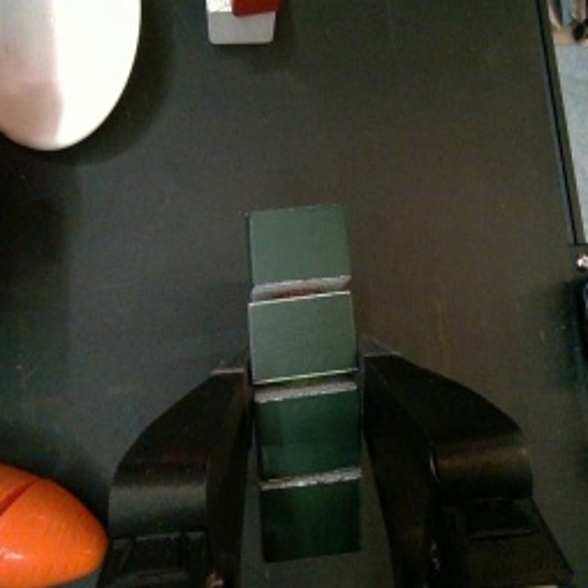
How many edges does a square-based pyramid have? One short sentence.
A square-based pyramid has eight edges.
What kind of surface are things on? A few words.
A dark, flat surface
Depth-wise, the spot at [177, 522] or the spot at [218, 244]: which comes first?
I'd say the spot at [177, 522].
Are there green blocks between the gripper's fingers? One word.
Yes
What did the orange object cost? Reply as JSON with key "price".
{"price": "can't tell from the photo"}
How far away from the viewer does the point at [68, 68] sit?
I'd say 189 millimetres.
